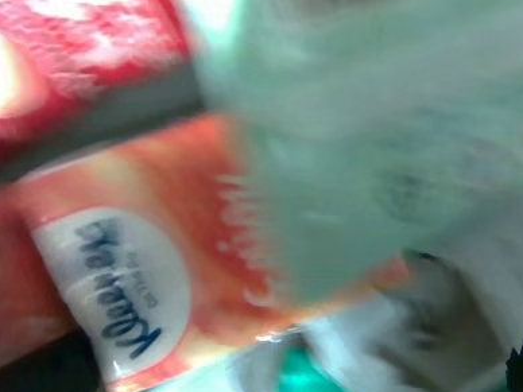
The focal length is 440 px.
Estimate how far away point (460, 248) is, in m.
0.124
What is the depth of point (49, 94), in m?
0.093
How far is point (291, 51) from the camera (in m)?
0.096
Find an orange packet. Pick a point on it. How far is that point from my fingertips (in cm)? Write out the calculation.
Where the fingertips would meet: at (300, 354), depth ≈ 9.5 cm
Orange packet: at (140, 213), depth ≈ 8.9 cm
Ahead = object depth - fingertip depth = 8.9 - 9.5 = -0.6 cm
Right of the fingertips ≈ -3.2 cm
Down from the fingertips ≈ -3.1 cm
Total distance = √(ahead² + right² + down²) = √((-0.6)² + (-3.2)² + (-3.1)²) = 4.5 cm
